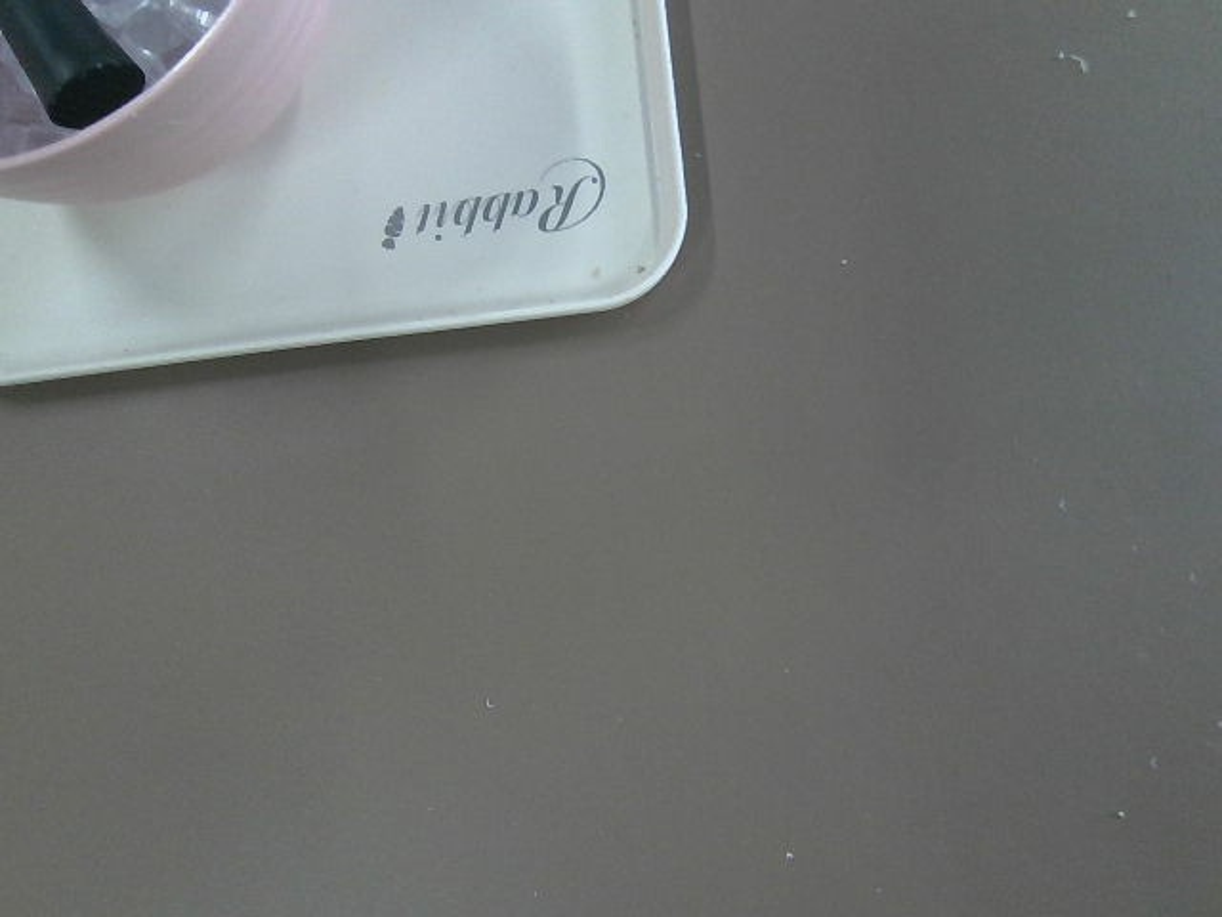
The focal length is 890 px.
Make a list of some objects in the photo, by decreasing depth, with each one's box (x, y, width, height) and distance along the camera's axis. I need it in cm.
white plastic tray: [0, 0, 685, 384]; 34.0 cm
pink bowl: [0, 0, 327, 203]; 28.2 cm
black cylindrical handle: [0, 0, 145, 128]; 26.9 cm

